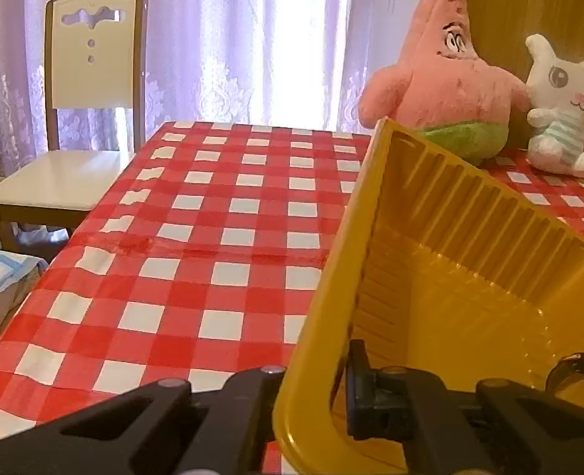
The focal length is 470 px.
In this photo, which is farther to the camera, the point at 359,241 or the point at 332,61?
the point at 332,61

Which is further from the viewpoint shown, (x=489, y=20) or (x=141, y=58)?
(x=141, y=58)

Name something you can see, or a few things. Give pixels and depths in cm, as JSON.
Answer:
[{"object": "white bunny plush", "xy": [563, 107], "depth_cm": 50.1}, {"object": "yellow plastic tray", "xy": [450, 239], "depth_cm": 32.4}, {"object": "white chair", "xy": [90, 83], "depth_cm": 133.2}, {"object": "pink star plush", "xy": [444, 69], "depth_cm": 47.8}]

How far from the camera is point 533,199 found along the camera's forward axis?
0.48 meters

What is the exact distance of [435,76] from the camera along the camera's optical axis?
479 millimetres

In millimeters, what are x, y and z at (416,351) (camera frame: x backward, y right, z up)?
(-242, 67, -62)

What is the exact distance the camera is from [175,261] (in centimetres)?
35.3

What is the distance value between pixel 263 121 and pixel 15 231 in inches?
34.22

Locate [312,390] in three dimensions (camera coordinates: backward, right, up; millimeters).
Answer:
(-107, 4, -36)

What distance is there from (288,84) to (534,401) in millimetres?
1443

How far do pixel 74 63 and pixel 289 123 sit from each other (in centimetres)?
73.5

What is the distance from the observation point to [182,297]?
0.32 m

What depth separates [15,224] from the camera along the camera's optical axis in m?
1.26

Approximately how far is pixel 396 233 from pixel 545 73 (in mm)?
367

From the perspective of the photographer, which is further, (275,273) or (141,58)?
(141,58)

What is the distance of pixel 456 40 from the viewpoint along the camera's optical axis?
19.68 inches

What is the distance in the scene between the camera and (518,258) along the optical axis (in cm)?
32.0

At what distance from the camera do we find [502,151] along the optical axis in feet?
1.88
